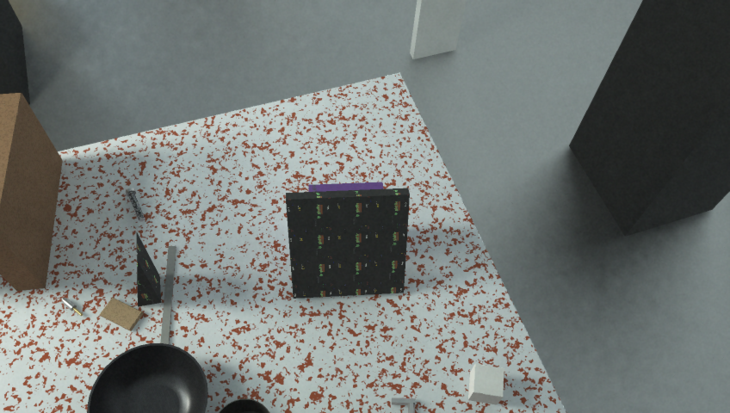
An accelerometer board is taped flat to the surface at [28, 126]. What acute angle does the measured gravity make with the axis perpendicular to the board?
90 degrees
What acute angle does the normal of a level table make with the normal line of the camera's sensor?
32 degrees
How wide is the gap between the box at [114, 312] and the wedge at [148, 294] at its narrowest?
0.5 cm
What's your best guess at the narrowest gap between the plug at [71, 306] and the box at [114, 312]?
2.5 cm
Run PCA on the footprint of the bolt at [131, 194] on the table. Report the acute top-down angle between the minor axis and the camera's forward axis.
62 degrees
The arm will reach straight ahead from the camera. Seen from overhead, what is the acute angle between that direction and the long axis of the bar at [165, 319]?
9 degrees
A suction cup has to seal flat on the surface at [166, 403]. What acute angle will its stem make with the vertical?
0 degrees
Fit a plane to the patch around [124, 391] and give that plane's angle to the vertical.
52 degrees
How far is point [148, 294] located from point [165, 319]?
4.5 cm
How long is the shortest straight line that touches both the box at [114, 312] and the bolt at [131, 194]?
12.9 cm
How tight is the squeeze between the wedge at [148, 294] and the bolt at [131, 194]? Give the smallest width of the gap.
9.7 cm
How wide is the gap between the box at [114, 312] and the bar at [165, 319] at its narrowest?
2.8 cm
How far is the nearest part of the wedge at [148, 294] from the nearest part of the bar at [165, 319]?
0.5 cm
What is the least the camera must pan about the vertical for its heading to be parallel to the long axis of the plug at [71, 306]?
57 degrees
